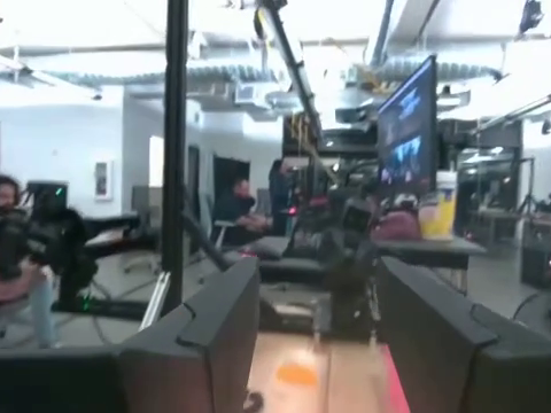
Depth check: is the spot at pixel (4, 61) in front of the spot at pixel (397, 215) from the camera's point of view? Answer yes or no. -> no
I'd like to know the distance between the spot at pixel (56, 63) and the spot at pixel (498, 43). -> 5.04 m
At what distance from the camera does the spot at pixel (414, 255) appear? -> 1.02 m
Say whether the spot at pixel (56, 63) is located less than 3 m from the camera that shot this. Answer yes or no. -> no
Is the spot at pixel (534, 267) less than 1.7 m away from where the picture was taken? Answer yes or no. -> no
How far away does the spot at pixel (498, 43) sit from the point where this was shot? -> 4.03 m
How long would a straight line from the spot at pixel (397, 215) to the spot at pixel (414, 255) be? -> 0.16 m
